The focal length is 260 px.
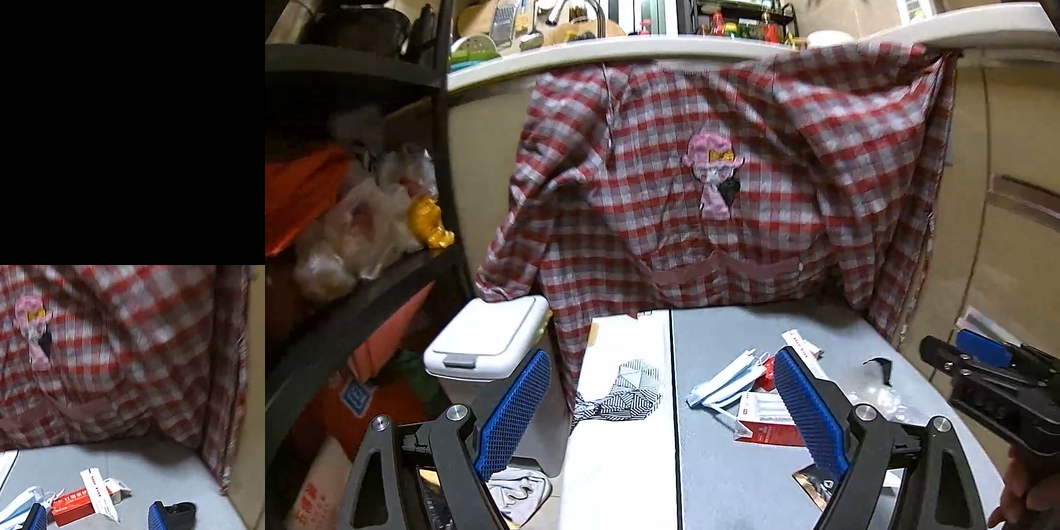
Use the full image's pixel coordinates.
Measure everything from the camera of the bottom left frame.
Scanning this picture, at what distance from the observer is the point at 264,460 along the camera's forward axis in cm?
27.2

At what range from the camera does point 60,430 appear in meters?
0.53

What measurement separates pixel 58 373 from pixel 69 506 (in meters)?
0.25

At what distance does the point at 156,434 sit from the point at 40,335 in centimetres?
31.9

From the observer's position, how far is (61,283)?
1.282 feet

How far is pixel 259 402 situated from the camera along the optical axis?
0.28m

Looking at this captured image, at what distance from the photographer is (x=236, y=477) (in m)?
0.34

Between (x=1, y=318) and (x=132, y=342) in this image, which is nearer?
(x=132, y=342)

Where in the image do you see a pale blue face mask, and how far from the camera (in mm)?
(13, 512), 294 mm

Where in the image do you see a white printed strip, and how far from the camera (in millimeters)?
[98, 495], 338 millimeters

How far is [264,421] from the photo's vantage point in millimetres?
270

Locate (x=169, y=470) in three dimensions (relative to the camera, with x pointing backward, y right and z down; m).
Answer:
(-0.434, 0.068, 0.126)

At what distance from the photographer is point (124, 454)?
0.49m

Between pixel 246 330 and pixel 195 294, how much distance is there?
0.07 metres

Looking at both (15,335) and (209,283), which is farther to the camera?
(15,335)

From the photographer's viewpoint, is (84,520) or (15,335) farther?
(15,335)

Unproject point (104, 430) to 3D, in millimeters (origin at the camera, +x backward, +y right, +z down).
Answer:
(-499, -55, 64)

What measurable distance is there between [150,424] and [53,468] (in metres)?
0.22

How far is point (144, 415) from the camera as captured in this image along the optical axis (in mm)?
505
